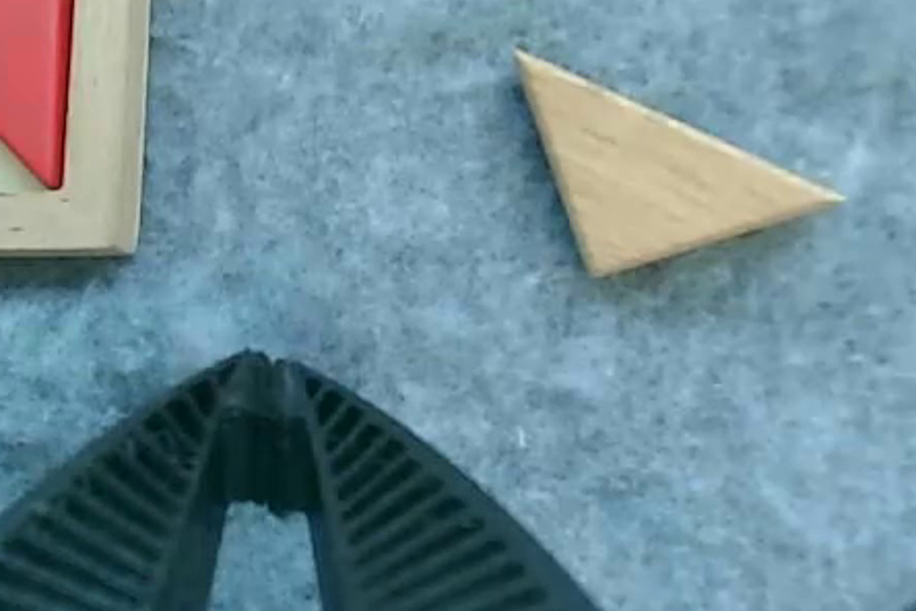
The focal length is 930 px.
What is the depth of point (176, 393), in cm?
11.4
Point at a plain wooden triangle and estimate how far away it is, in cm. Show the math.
Location: (646, 176)
Opposite edges: (612, 273), (680, 122)
Size in pixels = √((680 − 612)² + (273 − 122)²) = 166 px
True size ≈ 2.2 cm
Distance = focal length × true size / size in pixels = 930 × 2.2 / 166 = 12.3 cm
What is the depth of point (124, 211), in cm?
14.2
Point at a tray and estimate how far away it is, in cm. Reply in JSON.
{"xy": [133, 17], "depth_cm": 14.9}
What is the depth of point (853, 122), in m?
0.13
